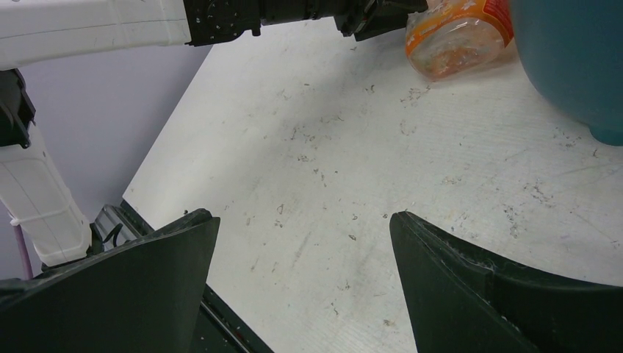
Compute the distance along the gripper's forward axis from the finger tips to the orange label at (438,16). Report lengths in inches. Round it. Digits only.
11

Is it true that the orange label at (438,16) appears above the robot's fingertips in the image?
yes

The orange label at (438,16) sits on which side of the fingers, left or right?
right

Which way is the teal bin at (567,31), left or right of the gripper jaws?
right

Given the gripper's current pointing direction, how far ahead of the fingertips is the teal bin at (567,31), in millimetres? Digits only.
106

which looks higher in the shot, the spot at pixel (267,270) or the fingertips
the fingertips

